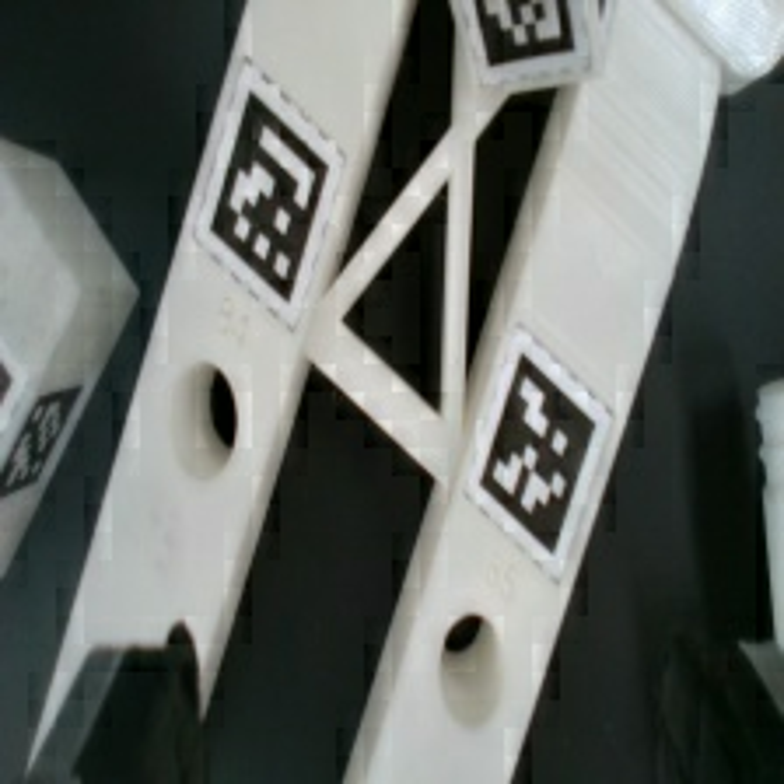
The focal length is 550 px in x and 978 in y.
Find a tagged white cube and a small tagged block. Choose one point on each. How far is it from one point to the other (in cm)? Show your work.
Tagged white cube: pixel (68, 299), depth ≈ 12.6 cm
Small tagged block: pixel (516, 43), depth ≈ 12.1 cm
Gap in the image plane ≈ 10.5 cm
Depth gap = 12.6 − 12.1 = 0.5 cm
Straight-line distance = √(gap in the image plane² + depth gap²) = √(10.5² + 0.5²) = 10.5 cm
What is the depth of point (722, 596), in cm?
16.0
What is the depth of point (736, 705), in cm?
7.1
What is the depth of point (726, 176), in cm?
15.5
